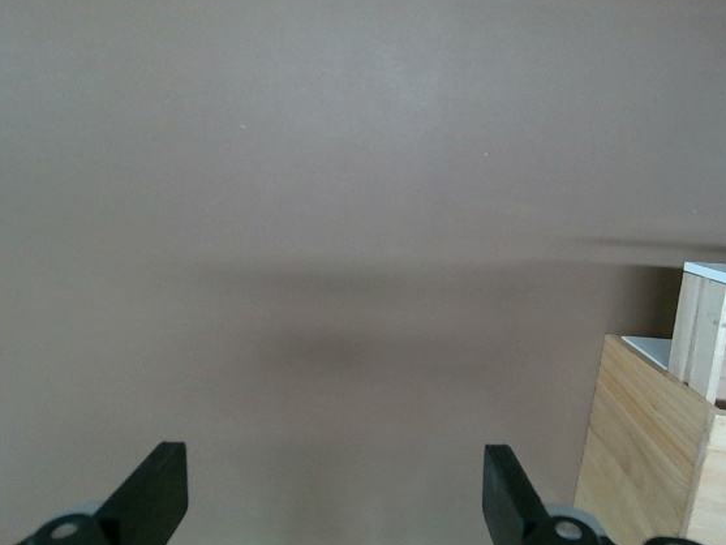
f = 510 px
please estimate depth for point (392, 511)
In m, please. 0.678 m
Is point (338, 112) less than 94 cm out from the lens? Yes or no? yes
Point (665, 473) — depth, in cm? 47.5 cm
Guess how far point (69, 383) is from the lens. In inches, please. 25.3 in
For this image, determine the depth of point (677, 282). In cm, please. 60.2 cm
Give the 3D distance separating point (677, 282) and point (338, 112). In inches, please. 17.8 in
